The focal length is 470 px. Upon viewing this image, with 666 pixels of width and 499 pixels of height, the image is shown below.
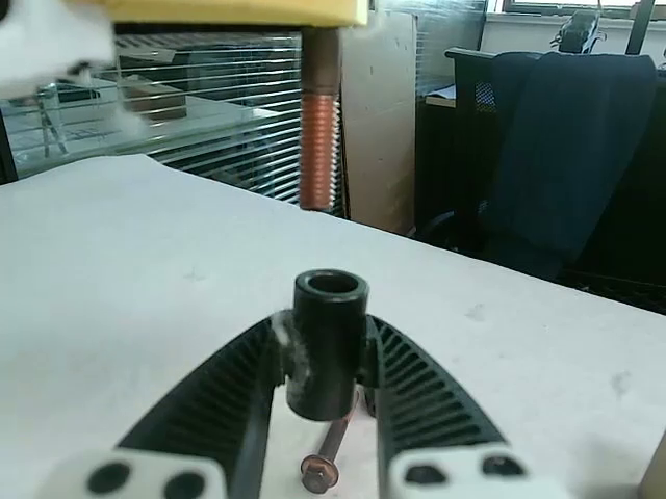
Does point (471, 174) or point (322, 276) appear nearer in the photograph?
point (322, 276)

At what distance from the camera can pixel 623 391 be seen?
328 millimetres

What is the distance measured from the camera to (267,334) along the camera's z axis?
124 millimetres

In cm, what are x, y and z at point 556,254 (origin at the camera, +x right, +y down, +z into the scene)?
(29.1, 0.6, 64.0)

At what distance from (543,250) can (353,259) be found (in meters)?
0.31

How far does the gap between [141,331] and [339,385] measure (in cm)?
28.3

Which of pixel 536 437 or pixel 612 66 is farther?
pixel 612 66

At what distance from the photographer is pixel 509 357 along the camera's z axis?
353 millimetres

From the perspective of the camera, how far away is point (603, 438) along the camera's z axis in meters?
0.29

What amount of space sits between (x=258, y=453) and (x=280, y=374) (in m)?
0.03

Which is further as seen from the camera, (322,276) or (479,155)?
(479,155)

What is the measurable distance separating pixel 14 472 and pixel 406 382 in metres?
0.26

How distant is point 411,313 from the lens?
1.311 feet

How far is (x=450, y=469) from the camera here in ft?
0.25

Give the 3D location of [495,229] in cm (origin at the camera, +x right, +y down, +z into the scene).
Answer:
(22.1, -3.0, 67.8)

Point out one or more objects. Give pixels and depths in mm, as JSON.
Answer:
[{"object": "black sleeve", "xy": [328, 307], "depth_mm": 120}]

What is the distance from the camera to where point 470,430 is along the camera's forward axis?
0.287ft

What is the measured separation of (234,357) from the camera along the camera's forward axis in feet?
0.37
